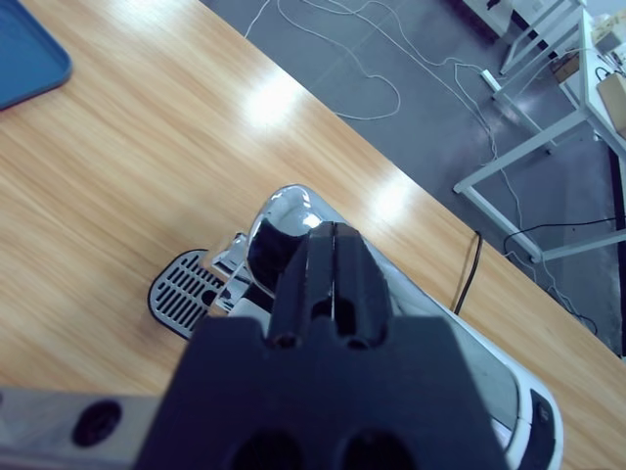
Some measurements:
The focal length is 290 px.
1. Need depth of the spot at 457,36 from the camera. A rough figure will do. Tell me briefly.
Roughly 8 feet from the viewpoint.
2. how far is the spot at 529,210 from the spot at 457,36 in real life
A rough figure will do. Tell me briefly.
Around 5 feet, point to point.
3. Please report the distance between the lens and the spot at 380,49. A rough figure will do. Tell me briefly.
Roughly 6 feet.
